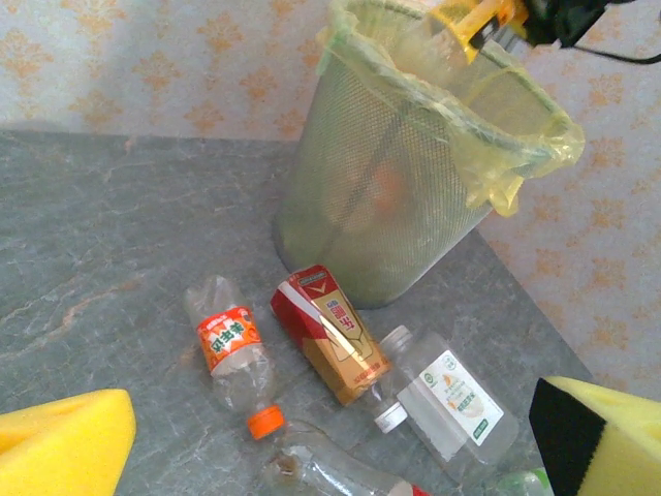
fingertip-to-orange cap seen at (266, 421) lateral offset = Left: 0.055m
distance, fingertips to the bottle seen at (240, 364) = 0.282m
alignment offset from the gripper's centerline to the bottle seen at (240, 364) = Left: 0.079m, down: 0.175m
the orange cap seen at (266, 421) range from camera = 0.350m
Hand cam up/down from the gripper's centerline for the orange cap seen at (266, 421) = Down
